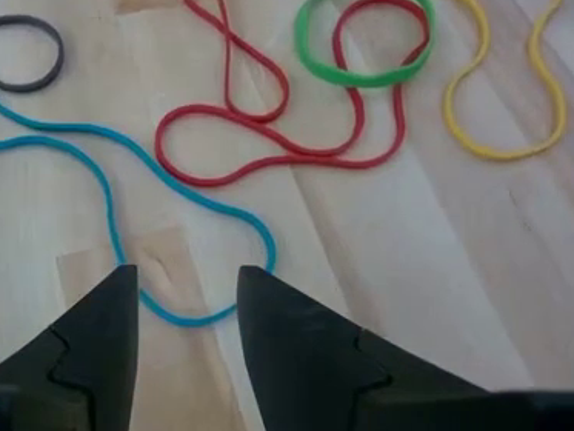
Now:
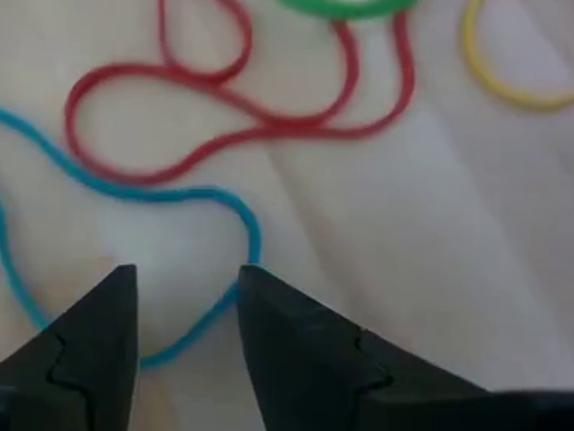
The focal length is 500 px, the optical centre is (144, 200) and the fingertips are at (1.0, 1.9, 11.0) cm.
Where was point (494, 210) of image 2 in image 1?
[458, 230]
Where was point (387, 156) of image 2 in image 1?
[381, 184]
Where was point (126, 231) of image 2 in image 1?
[192, 217]
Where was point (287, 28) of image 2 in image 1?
[314, 89]
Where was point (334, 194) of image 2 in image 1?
[339, 207]
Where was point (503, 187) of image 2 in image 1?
[466, 214]
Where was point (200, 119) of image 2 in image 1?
[248, 147]
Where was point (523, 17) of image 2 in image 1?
[491, 95]
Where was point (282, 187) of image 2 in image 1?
[302, 199]
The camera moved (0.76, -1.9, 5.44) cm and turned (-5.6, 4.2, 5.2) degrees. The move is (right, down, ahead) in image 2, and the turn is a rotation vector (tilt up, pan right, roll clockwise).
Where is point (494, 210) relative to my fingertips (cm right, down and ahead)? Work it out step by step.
Match in image 1: (458, 230)
Lens distortion: small
With the camera's turn undone = (458, 230) rotated by (5.6, -4.2, -5.2) degrees = (409, 155)
Disparity in x = 409 - 494 = -85 px
Pixels from centre = 409 - 144 = 265 px
Depth = (focal length · move right - pixels from centre · move ahead) / disparity = (500 · 0.76 - 265 · 5.44) / (-85) = (380 - 1441.6) / (-85) = -1061.6 / (-85) = 12.5 cm
Right of the camera ≈ 8.9 cm
Down from the camera ≈ 0.2 cm
Offset = (right, down, depth) - fingertips = (8.9, 0.2, 12.5) - (1.0, 1.9, 11.0) = (7.9, -1.7, 1.5) cm
If I closed now, would that point be between the fingertips? no
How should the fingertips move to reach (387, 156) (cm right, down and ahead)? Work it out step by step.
Match in image 1: (381, 184)
Lens distortion: small
With the camera's turn undone = (381, 184) rotated by (5.6, -4.2, -5.2) degrees = (335, 117)
Disparity in x = 335 - 387 = -52 px
Pixels from centre = 335 - 144 = 191 px
Depth = (focal length · move right - pixels from centre · move ahead) / disparity = (500 · 0.76 - 191 · 5.44) / (-52) = (380 - 1039.04) / (-52) = -659.04 / (-52) = 12.7 cm
Right of the camera = (x - centre x) · depth / focal length = (387 - 144) · 12.7 / 500 = 6.2 cm
Down from the camera = (y - centre y) · depth / focal length = (156 - 200) · 12.7 / 500 = -1.1 cm
Offset = (right, down, depth) - fingertips = (6.2, -1.1, 12.7) - (1.0, 1.9, 11.0) = (5.2, -3.0, 1.7) cm
If I closed now, would that point be between the fingertips? no
